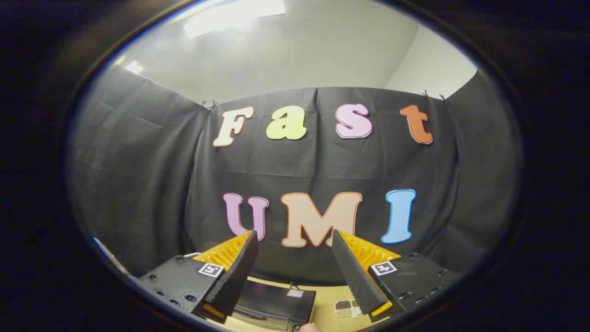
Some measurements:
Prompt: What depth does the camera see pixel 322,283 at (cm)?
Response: 58.1 cm

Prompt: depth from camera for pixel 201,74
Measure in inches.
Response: 52.2 in

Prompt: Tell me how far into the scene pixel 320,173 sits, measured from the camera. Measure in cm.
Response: 70.9 cm

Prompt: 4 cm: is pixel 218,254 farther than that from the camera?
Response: Yes

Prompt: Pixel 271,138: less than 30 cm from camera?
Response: No

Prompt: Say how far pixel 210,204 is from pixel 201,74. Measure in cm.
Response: 203.3 cm

